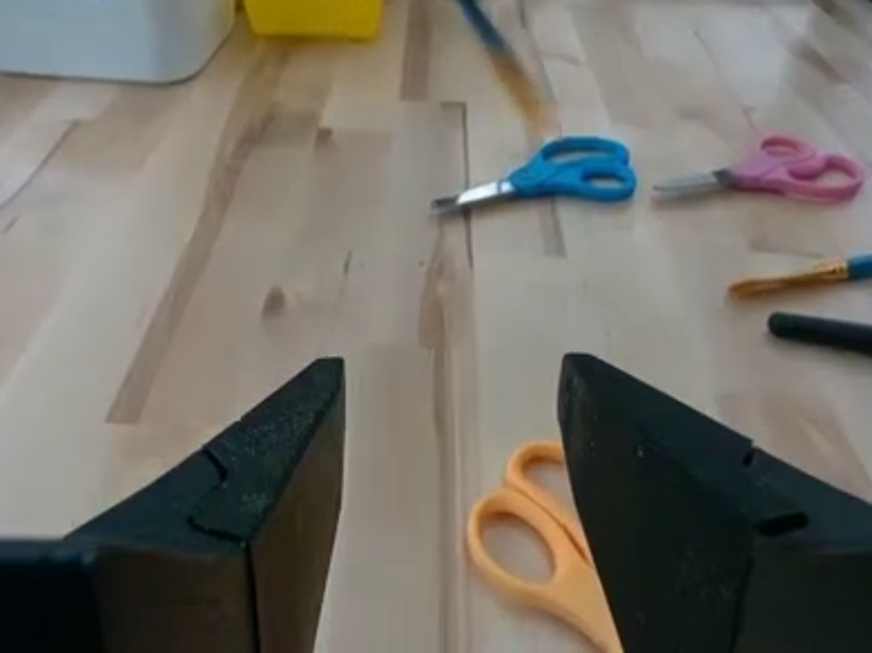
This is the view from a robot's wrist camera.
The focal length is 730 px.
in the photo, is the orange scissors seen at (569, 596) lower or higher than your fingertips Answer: Lower.
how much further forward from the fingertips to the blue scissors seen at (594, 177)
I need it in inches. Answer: About 11.3 in.
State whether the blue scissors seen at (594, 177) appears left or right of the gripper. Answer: Right.
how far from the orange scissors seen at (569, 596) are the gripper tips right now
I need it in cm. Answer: About 12.3 cm.
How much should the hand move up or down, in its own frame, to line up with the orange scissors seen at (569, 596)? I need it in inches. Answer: 3.9 in down.
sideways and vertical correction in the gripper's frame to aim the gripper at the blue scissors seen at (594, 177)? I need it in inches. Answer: 3.9 in right, 1.4 in down.
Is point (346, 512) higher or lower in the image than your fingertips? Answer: Lower.
